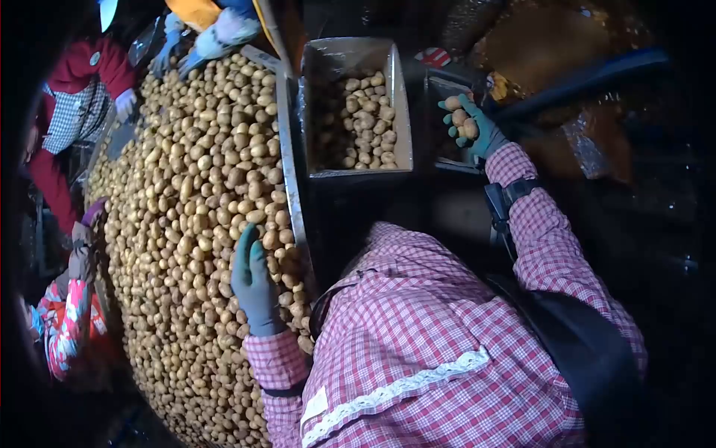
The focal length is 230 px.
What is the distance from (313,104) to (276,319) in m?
0.58

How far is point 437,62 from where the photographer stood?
3.735 feet

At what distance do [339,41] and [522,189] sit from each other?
569mm

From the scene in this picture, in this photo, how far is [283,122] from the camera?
44.4 cm

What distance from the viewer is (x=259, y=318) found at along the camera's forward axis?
29.7 centimetres

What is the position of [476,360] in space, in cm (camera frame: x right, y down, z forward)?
(7.5, 8.6, 12.4)

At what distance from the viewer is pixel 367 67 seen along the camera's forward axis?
610 millimetres

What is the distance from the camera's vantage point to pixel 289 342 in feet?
1.02

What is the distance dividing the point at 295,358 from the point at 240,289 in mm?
137

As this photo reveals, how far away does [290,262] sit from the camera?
44.7 centimetres

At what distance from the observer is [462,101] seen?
14.91 inches

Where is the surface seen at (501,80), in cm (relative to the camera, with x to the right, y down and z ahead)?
(75.1, -84.6, 90.0)

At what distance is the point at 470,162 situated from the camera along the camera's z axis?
0.65 meters

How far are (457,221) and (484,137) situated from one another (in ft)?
3.34

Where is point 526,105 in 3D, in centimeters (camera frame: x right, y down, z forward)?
(88.4, -69.9, 88.2)

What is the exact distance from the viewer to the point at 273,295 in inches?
12.40
